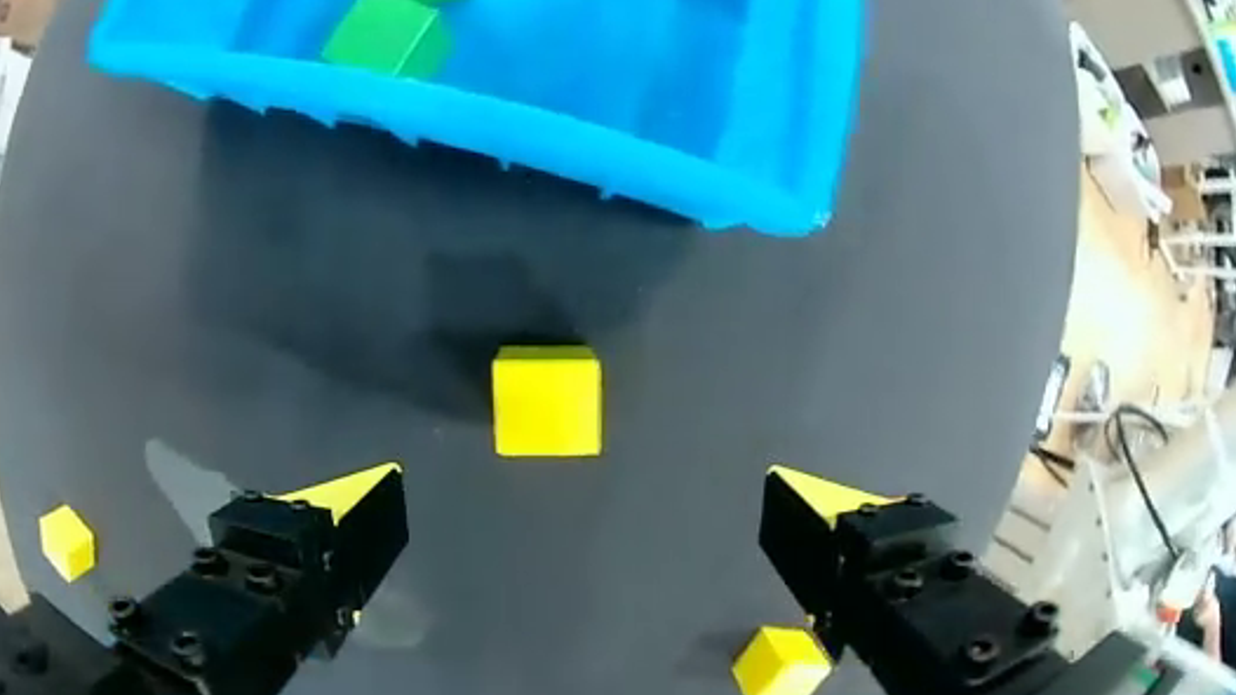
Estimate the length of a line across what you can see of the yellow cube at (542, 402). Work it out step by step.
Physical size ≈ 3.2 cm
Endpoints: (492, 402), (602, 402)
Size in pixels = 602 − 492 = 110 px
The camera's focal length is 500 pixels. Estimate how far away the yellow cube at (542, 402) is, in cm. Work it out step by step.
Depth = focal length × physical size / size in pixels = 500 × 3.2 / 110 = 14.5 cm
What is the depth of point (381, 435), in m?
0.17
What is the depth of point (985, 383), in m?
0.19
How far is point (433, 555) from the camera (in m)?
0.17
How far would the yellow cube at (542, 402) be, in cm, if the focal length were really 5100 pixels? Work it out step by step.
Depth = focal length × physical size / size in pixels = 5100 × 3.2 / 110 = 148.4 cm
